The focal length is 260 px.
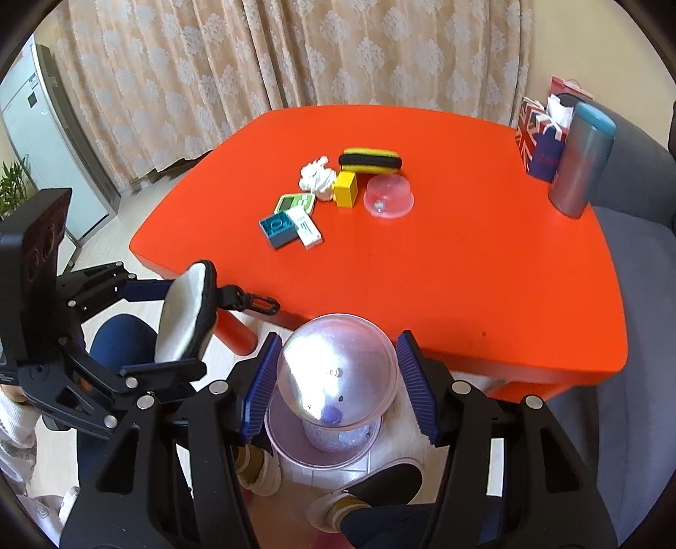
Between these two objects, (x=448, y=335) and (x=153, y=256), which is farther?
(x=153, y=256)

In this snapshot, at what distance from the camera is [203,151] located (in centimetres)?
131.6

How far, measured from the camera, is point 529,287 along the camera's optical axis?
20.8cm

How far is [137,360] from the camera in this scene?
0.798ft

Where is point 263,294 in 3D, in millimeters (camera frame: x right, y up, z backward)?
(-72, -21, -246)

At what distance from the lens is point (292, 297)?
0.240 metres

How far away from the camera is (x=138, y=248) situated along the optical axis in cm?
33.0

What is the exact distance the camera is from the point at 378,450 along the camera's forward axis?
52.1cm

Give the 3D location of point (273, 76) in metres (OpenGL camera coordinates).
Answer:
(-0.303, 0.927, -0.938)

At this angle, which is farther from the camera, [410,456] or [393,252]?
[410,456]

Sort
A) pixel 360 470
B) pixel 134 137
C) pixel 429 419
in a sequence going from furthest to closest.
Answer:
pixel 134 137 > pixel 360 470 > pixel 429 419

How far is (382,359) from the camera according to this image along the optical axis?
0.348 ft

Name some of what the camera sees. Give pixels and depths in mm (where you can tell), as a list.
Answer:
- grey tumbler [581,160]
- yellow block [347,187]: 281 mm
- clear pink bin [325,448]
- Union Jack tissue box [539,143]: 262 mm
- teal block [279,227]: 270 mm
- yellow-black case [372,160]: 276 mm

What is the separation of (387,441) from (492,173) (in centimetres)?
61.0

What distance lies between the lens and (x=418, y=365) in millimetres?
91

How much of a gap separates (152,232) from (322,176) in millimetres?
297

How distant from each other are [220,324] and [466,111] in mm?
1395

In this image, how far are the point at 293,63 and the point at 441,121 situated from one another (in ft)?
2.869
